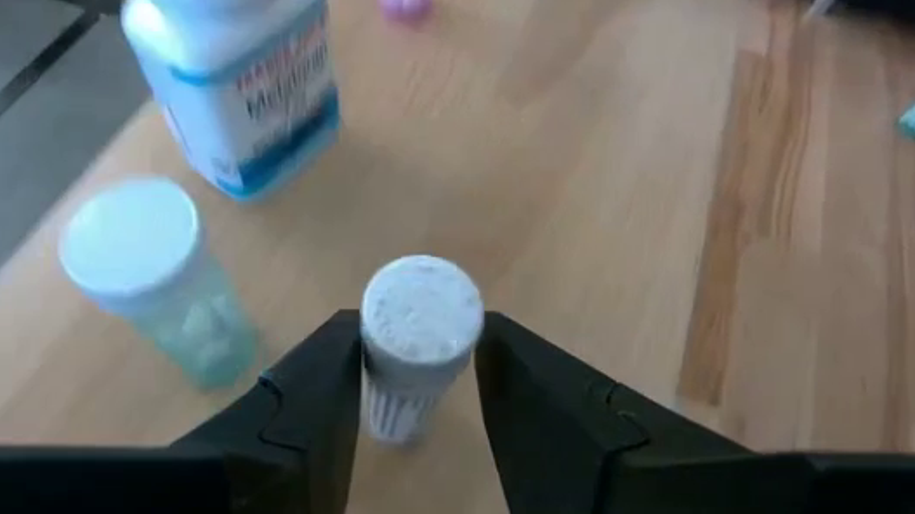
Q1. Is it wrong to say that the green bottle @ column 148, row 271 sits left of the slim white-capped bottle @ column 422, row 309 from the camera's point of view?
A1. no

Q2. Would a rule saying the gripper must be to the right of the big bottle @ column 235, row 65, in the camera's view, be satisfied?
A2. yes

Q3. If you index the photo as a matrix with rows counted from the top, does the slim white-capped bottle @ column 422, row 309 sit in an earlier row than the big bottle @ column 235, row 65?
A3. no

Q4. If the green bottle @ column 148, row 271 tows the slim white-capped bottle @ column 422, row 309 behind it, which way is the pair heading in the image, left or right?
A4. left

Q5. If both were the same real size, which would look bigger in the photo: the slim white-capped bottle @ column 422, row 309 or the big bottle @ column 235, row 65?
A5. the slim white-capped bottle

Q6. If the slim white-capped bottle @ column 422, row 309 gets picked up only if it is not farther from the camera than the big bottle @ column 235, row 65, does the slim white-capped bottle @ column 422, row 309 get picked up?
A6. yes

